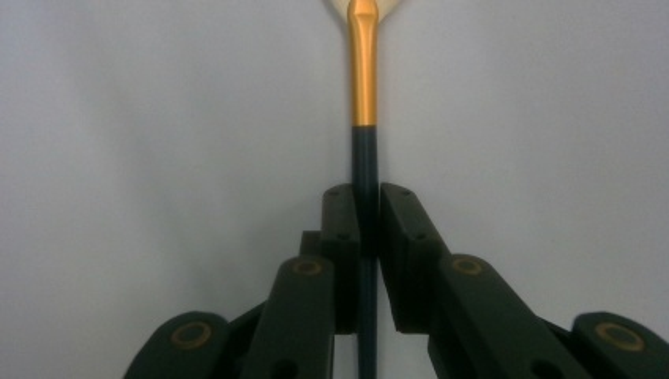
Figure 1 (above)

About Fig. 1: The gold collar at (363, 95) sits 10.2 cm from the camera.
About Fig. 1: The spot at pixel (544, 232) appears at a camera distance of 11.0 cm.
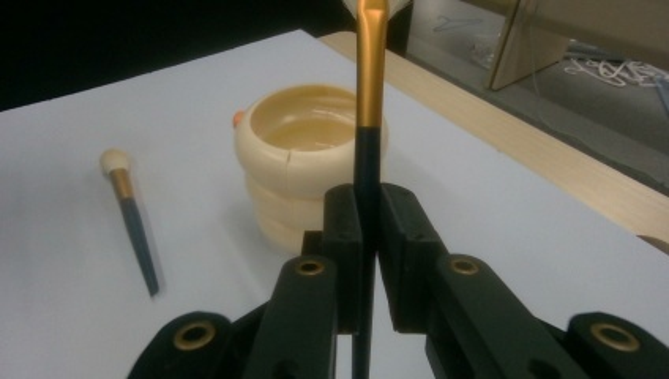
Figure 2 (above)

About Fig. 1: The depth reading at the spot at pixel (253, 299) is 11.5 cm.
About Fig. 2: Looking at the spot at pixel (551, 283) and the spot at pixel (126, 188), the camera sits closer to the spot at pixel (551, 283).
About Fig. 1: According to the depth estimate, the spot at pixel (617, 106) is 10.4 cm from the camera.
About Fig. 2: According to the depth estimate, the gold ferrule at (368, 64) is 7.8 cm from the camera.
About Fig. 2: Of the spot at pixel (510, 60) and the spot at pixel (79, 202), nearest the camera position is the spot at pixel (79, 202).
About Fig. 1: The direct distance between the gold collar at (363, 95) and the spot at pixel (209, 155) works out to 5.1 cm.
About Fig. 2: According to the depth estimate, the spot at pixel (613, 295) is 23.5 cm from the camera.
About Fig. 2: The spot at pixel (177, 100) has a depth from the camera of 42.2 cm.
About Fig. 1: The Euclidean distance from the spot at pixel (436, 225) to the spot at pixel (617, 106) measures 6.5 cm.
